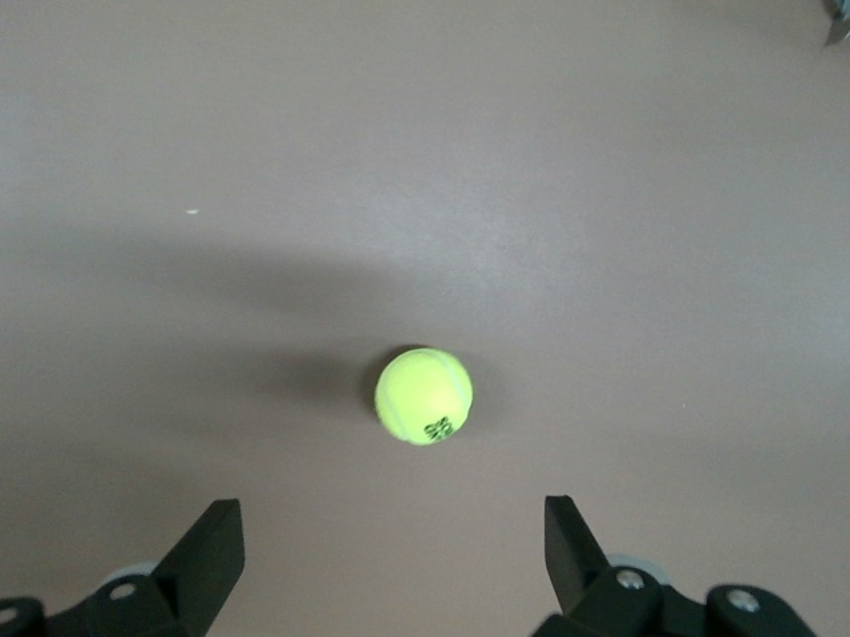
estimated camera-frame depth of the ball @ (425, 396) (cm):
35.4
